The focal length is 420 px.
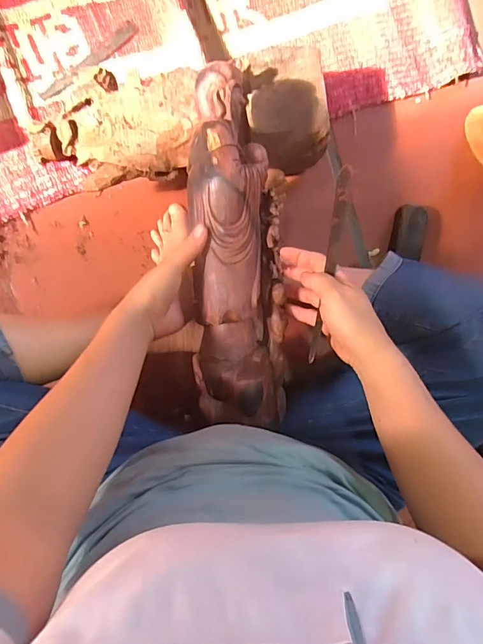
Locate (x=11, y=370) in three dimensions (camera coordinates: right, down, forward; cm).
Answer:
(-23.1, 4.8, 42.6)

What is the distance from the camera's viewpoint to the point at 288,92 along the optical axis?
529 mm

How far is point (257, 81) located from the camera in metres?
0.528

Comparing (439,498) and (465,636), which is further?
(439,498)

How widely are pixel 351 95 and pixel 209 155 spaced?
32.4cm

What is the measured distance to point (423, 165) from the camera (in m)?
0.650

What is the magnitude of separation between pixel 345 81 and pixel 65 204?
1.465ft

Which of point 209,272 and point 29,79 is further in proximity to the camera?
point 29,79

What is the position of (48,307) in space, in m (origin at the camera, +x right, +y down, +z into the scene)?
(-0.275, -0.021, 0.602)

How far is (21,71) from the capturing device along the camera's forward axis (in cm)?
58.6

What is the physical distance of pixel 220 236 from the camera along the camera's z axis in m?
0.441

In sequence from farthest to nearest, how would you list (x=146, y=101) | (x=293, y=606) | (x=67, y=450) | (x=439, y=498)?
(x=146, y=101) → (x=439, y=498) → (x=67, y=450) → (x=293, y=606)

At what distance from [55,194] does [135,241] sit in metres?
0.127

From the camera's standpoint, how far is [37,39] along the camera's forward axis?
59.1cm

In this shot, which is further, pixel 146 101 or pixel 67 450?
pixel 146 101

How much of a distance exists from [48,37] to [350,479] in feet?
2.258

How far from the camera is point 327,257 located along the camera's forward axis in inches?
16.94

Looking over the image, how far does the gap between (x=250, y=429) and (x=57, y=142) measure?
435 millimetres

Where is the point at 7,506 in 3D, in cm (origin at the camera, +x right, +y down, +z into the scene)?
(-14.4, 11.3, 26.1)

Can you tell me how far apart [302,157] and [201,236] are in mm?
209

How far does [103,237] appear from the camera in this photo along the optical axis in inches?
24.00

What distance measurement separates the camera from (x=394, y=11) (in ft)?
2.089

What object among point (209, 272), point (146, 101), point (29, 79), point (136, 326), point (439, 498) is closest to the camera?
point (439, 498)
